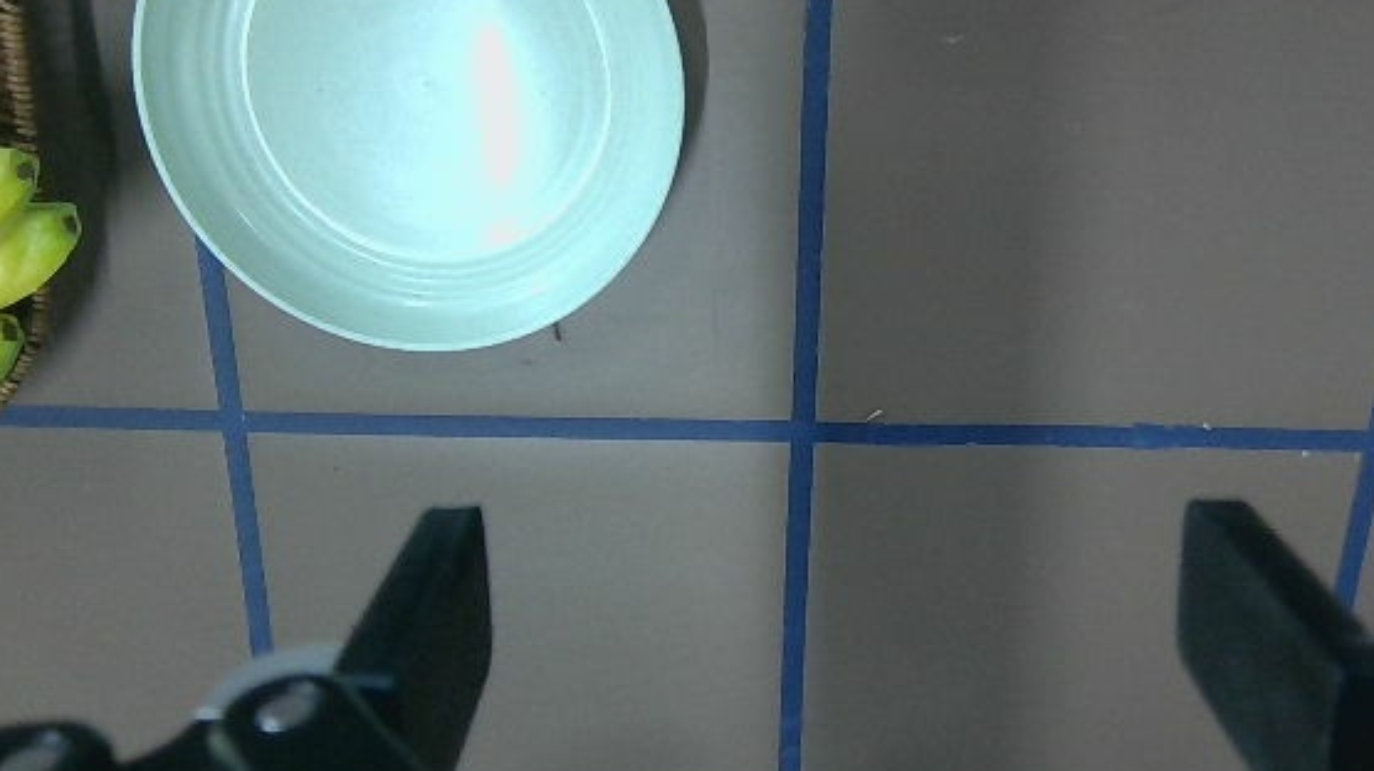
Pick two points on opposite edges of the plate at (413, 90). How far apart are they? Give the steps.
True span ~ 19.3 cm
Edge pixels: (134, 75), (680, 75)
Span in the image = 680 - 134 = 546 px
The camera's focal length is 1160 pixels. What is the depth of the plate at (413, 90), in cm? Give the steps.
Distance = focal length * true span / span in the image = 1160 * 19.3 / 546 = 41.0 cm
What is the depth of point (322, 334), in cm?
46.7
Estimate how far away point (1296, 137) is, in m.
0.437
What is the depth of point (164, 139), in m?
0.417
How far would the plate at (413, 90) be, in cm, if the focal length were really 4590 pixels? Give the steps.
Distance = focal length * true span / span in the image = 4590 * 19.3 / 546 = 162.2 cm
